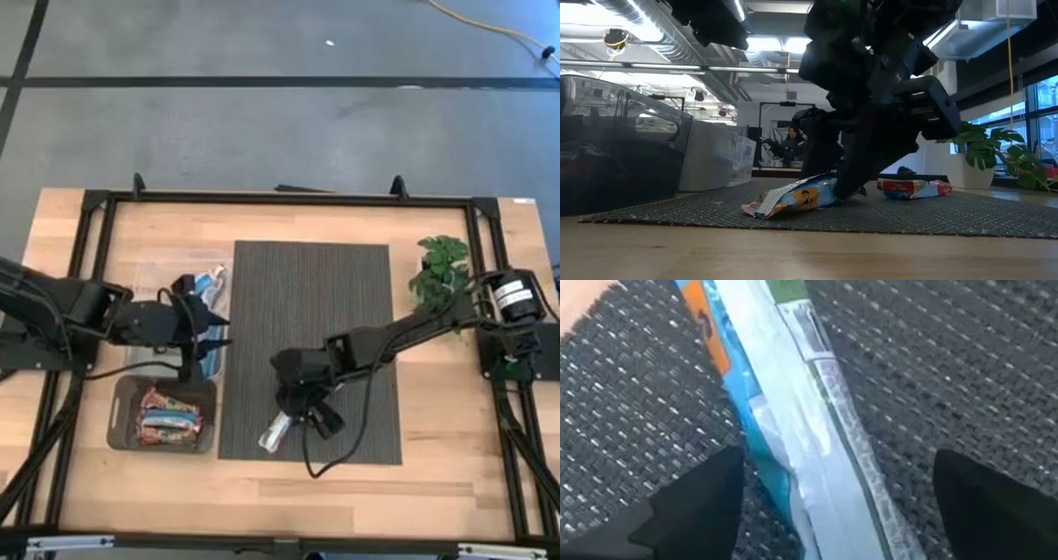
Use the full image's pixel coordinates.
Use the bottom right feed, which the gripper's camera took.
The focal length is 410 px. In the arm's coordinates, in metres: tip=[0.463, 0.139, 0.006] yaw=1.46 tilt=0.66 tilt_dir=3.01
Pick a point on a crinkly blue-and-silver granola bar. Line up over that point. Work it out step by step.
Crinkly blue-and-silver granola bar: pixel (801, 436)
Where the gripper would land: (839, 479)
Offset right in the picture: about -0.011 m
Offset up in the picture: about 0.007 m
Picture right, in the arm's axes = (cos(yaw), sin(yaw)) = (cos(1.46), sin(1.46)) = (0.111, 0.994)
Picture up, in the arm's axes = (-sin(yaw), cos(yaw)) = (-0.994, 0.111)
Move = offset right * picture right + offset up * picture up = -0.011 * (0.111, 0.994) + 0.007 * (-0.994, 0.111) = (-0.008, -0.010) m
Target = tip + move = (0.463, 0.139) + (-0.008, -0.010) = (0.455, 0.129) m
Distance to move = sqrt((-0.008)^2 + (-0.010)^2) = 0.013 m
Lined up to begin with (within 0.02 m)? 0.013 < 0.02, so yes
